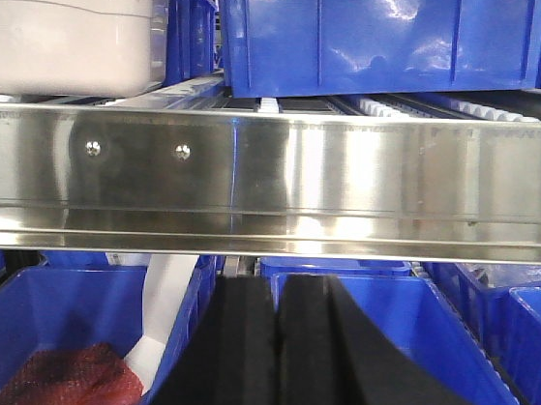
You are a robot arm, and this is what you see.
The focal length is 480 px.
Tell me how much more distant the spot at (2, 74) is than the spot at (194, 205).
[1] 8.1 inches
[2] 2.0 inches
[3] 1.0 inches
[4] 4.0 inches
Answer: [1] 8.1 inches
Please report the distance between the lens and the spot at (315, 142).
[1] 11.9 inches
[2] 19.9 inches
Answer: [1] 11.9 inches
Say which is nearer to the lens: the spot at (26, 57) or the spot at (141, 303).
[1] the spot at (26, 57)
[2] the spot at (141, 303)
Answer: [1] the spot at (26, 57)
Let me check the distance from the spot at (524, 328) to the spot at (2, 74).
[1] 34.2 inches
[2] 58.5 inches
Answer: [1] 34.2 inches
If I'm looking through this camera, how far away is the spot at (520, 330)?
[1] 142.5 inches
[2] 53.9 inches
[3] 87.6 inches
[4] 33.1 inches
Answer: [4] 33.1 inches
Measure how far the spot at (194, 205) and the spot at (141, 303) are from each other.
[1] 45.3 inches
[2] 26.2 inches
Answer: [2] 26.2 inches
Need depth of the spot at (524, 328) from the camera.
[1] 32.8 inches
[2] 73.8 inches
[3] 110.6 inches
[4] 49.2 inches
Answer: [1] 32.8 inches
